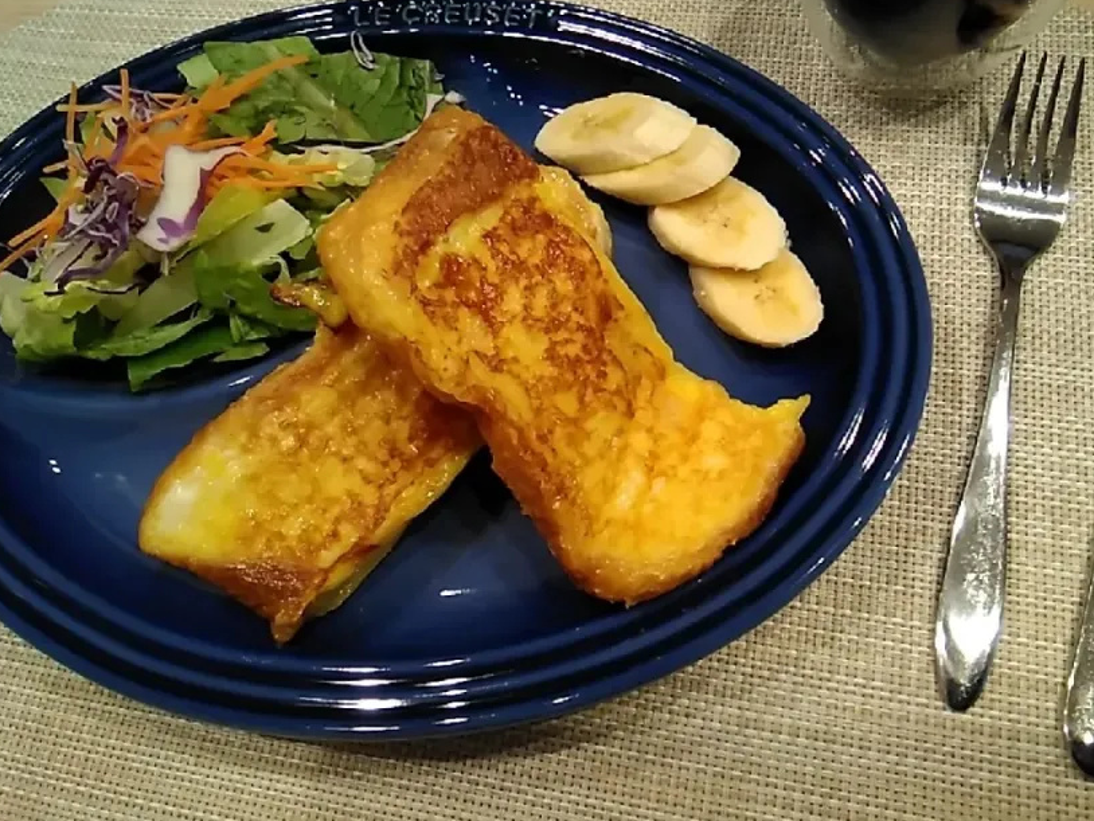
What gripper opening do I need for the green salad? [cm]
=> 8.5
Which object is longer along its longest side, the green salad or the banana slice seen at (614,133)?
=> green salad
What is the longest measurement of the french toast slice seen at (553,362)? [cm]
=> 12.2
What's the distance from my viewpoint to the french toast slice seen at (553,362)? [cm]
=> 38.9
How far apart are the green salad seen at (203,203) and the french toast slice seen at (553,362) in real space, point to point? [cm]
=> 12.1
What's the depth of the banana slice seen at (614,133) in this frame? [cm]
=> 45.1
